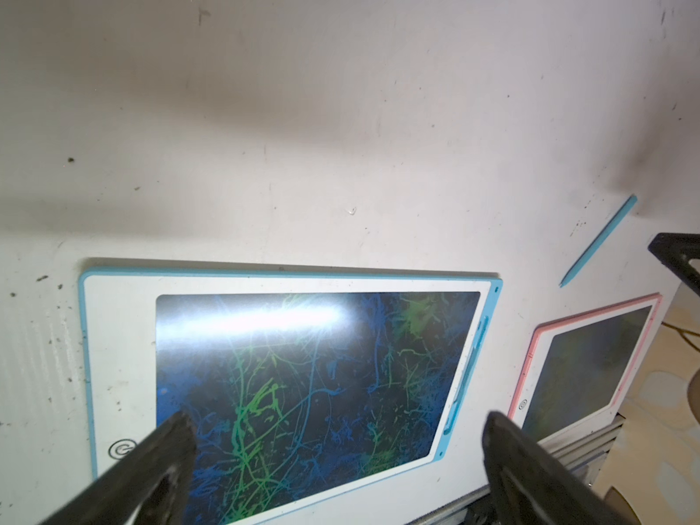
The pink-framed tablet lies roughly 43 cm from the fingertips.
